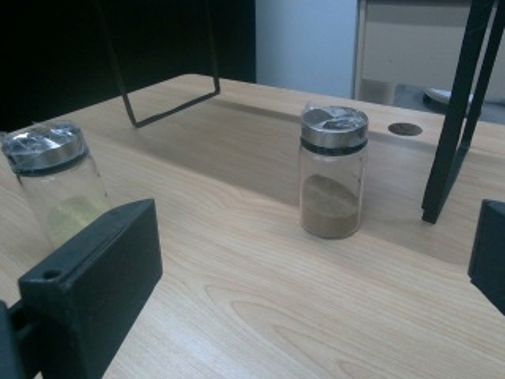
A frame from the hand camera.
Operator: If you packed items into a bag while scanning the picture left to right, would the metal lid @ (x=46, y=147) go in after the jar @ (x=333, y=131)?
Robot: No.
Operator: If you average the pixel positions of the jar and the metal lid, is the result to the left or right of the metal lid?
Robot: Right.
